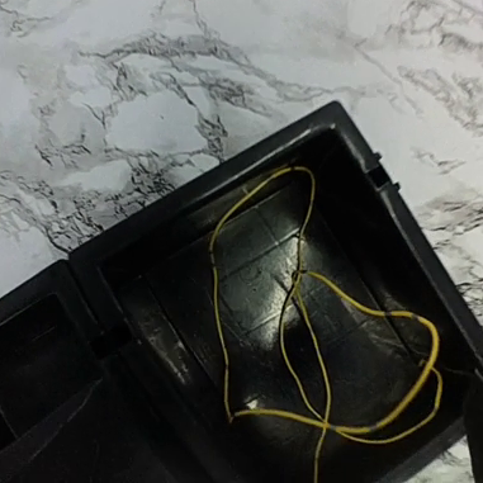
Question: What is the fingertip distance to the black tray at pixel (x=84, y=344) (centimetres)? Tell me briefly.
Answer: Something like 8.4 cm.

